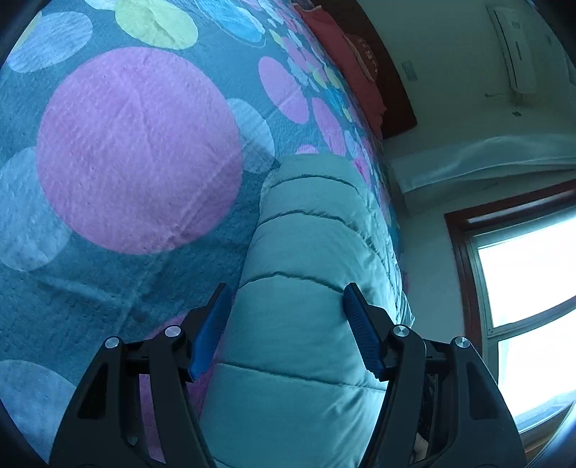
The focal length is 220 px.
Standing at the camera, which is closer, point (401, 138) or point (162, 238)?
point (162, 238)

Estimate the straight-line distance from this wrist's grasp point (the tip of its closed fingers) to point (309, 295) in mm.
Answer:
19

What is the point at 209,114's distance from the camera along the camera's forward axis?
16.3 cm

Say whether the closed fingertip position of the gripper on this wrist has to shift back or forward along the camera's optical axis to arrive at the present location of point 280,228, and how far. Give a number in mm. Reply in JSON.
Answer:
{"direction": "forward", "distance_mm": 21}

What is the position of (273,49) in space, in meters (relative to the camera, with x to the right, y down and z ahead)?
(-0.028, -0.331, 0.301)

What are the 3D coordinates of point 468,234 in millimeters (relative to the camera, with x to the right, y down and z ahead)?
(908, 9, 849)

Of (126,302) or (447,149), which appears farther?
(447,149)

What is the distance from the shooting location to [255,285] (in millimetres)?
126

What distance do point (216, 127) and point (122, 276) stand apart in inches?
5.46

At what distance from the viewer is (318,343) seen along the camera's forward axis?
101 mm

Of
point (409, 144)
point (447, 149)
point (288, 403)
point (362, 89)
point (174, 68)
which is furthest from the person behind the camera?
point (409, 144)

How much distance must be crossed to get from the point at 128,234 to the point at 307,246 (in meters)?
0.106

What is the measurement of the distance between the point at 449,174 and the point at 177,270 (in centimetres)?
106.0

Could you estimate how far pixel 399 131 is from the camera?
1.595m

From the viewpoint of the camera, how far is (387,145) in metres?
1.640

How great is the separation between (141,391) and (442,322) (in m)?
0.936

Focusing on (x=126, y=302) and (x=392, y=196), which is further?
(x=392, y=196)

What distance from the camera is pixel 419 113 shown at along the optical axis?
1.475m

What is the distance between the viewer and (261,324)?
108 millimetres

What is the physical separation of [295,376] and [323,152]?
0.354 meters

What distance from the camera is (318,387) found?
86 millimetres

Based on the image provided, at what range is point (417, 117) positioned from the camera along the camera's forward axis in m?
1.510

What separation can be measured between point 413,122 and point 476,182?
37.85 inches

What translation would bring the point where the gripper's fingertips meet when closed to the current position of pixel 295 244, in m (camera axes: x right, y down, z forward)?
(0.004, -0.027, 0.008)

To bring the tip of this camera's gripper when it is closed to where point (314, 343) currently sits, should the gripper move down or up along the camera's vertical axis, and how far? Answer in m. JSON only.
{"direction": "down", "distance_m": 0.021}

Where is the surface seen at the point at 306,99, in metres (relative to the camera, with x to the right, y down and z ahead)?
(0.035, -0.251, 0.366)

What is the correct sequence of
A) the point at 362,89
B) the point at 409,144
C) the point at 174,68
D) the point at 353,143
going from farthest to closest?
the point at 409,144 → the point at 362,89 → the point at 353,143 → the point at 174,68
